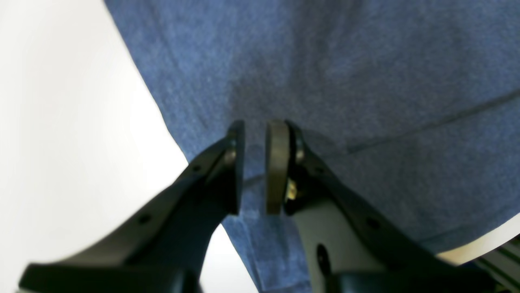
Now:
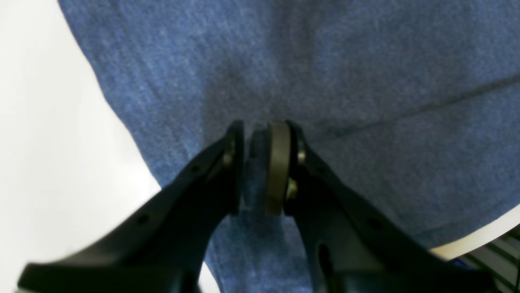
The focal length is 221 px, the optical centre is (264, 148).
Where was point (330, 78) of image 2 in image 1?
[341, 107]
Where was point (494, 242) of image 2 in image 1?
[504, 247]
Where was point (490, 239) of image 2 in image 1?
[500, 244]
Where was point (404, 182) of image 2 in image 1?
[411, 191]
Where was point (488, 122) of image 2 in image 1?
[486, 136]
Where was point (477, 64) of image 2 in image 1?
[470, 87]
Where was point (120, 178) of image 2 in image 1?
hidden
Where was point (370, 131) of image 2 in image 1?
[378, 148]
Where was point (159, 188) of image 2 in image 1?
hidden
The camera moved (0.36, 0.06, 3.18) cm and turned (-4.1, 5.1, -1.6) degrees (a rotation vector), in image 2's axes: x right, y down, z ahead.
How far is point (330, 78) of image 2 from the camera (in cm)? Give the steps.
In image 1: (341, 107)
Lens distortion: small
Corrected for the turn = (341, 107) rotated by (4.1, -5.1, 1.6) degrees = (322, 94)
Parallax in y = 94 − 78 = 16 px
Pixels from centre = 94 − 148 = -54 px
Depth = (focal length × move down − pixels from centre × move ahead) ÷ parallax = (221 × 0.06 − (-54) × 3.18) ÷ 16 = (13.26 − (-171.72)) ÷ 16 = 184.98 ÷ 16 = 11.6 cm
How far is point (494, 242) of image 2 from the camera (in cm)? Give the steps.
In image 1: (504, 247)
Lens distortion: too large to triangulate
Depth by eye ≈ 15.8 cm
